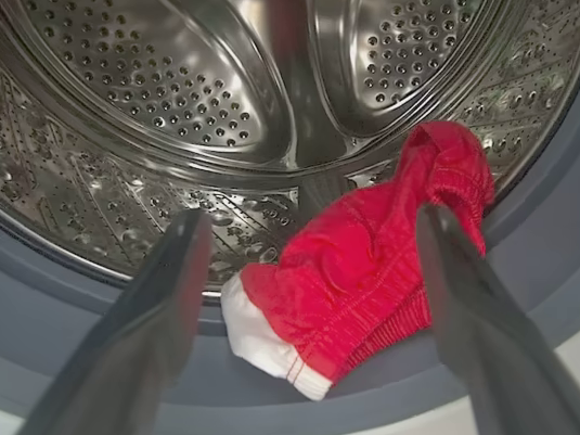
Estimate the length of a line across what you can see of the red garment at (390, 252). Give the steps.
Physical span ≈ 15.0 cm
Opposite edges: (252, 365), (489, 172)
Span in pixels = √((489 − 252)² + (365 − 172)²) = 306 px
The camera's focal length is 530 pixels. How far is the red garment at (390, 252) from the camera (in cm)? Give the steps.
Distance = focal length × physical span / span in pixels = 530 × 15.0 / 306 = 26.0 cm
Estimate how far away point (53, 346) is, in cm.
22.5
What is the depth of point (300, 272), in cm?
25.8
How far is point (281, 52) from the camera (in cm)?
51.4
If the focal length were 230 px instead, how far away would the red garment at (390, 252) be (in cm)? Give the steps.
Distance = focal length × physical span / span in pixels = 230 × 15.0 / 306 = 11.3 cm
